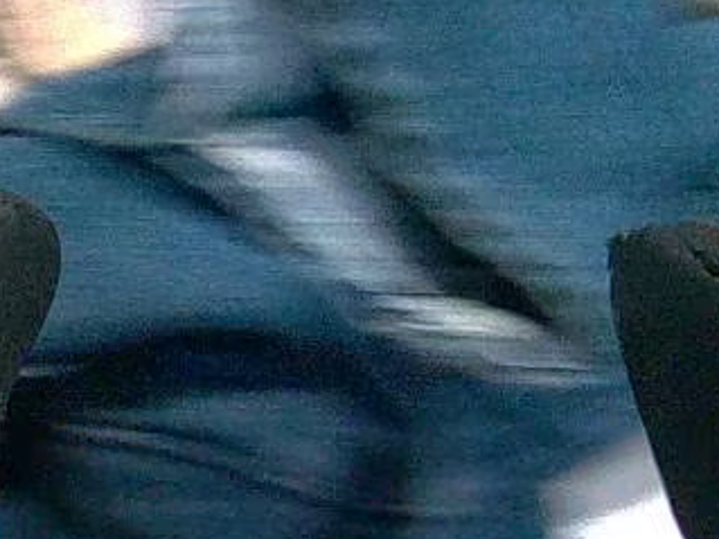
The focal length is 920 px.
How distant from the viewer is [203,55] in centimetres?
15.1

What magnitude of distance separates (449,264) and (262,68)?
0.045m

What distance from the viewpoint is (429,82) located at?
0.153m

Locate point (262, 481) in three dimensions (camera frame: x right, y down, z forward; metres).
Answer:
(-0.014, 0.031, 0.135)

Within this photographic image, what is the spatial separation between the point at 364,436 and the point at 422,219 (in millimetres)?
34

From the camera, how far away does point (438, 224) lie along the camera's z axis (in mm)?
145

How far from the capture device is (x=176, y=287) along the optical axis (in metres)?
0.128

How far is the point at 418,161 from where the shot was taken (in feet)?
0.482

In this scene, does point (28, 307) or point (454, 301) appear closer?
point (28, 307)

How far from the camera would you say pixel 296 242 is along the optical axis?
138 mm

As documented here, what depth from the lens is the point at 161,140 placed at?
0.488ft

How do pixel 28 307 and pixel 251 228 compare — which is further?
pixel 251 228

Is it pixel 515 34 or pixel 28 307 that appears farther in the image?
pixel 515 34

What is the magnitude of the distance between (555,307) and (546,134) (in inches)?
1.30

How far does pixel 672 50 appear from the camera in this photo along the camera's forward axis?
0.598 ft

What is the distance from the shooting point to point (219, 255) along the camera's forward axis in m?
0.134

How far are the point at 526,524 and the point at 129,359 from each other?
87 mm

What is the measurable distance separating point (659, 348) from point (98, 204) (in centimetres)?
8.7

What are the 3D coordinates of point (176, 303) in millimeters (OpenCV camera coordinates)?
(-26, 5, 127)

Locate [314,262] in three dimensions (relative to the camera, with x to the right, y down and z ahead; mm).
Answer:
(-7, -1, 136)

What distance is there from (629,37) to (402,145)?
6.0 cm
